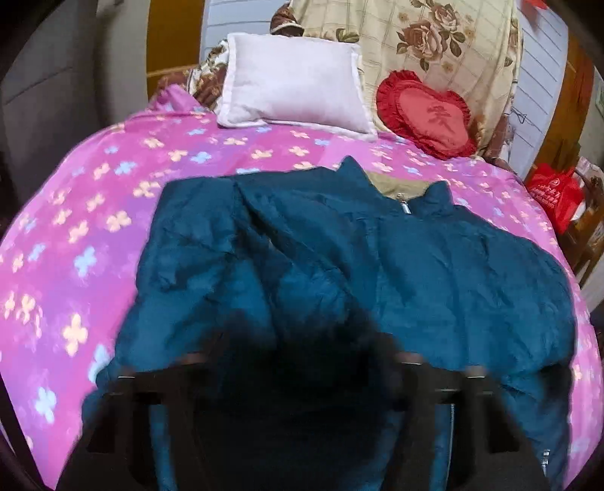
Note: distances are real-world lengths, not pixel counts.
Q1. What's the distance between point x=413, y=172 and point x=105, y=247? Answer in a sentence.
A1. The distance is about 54.3 cm.

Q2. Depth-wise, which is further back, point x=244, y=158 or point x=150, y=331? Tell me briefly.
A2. Point x=244, y=158, by depth.

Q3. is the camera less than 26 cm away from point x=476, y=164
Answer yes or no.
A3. No

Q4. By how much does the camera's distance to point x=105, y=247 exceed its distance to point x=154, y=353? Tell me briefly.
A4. 9.3 cm farther.

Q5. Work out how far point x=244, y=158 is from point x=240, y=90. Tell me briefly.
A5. Around 27.2 cm.

